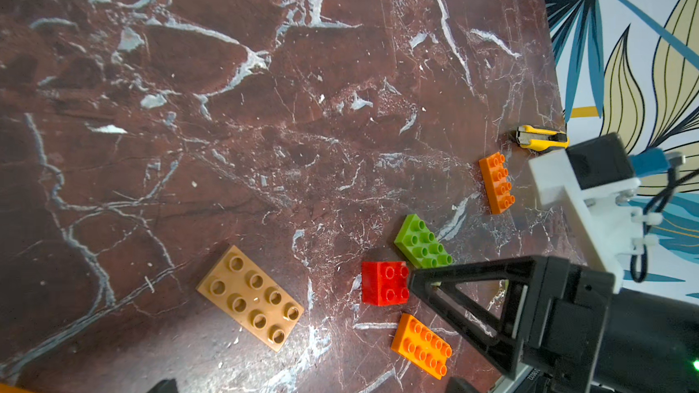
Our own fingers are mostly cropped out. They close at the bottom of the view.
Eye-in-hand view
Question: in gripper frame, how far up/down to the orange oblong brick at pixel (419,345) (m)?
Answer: Move 0.104 m down.

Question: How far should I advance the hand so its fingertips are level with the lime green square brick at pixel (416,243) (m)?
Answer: Estimated 0.155 m.

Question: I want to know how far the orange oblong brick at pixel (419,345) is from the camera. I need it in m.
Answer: Somewhere near 0.243 m.

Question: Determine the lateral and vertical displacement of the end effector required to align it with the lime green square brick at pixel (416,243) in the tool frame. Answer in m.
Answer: Shift 0.095 m right and 0.030 m down.

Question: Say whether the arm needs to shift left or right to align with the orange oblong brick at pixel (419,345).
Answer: The orange oblong brick at pixel (419,345)? right.

